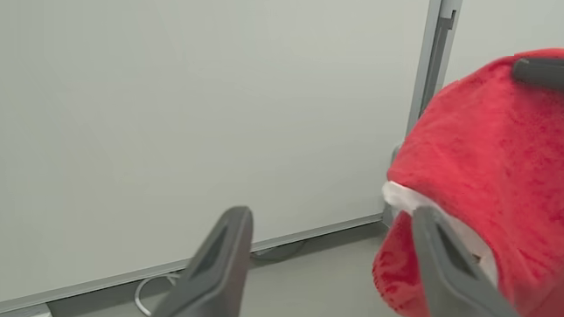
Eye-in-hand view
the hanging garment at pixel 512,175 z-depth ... 16.8 centimetres
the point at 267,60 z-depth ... 67.9 centimetres
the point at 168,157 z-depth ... 68.7 centimetres
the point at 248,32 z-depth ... 65.1 centimetres
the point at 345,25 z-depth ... 70.2 centimetres
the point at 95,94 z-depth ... 61.3 centimetres
